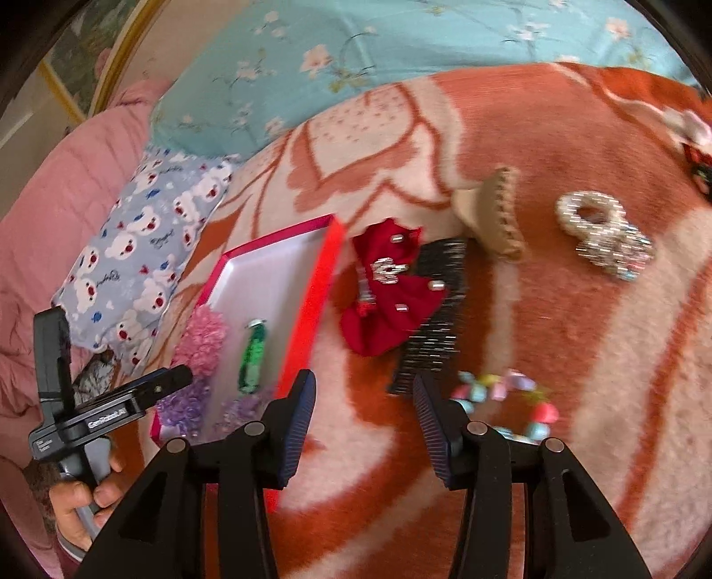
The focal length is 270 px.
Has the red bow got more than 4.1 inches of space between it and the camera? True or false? True.
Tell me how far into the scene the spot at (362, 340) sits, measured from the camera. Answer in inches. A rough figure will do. 8 inches.
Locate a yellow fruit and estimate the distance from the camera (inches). Not in frame.
